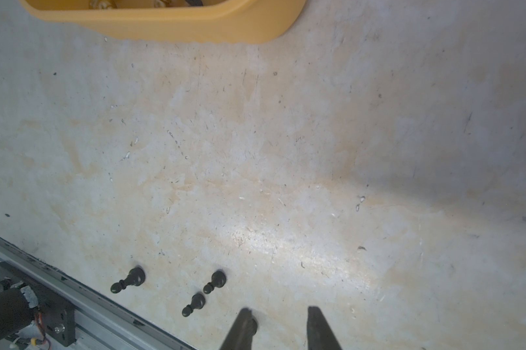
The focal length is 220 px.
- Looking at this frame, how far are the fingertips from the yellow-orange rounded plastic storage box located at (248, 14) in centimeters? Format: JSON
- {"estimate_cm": 14.1}
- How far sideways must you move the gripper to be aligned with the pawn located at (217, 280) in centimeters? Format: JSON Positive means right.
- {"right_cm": -6.4}
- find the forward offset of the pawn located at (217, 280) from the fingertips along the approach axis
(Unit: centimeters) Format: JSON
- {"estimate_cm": 9.2}
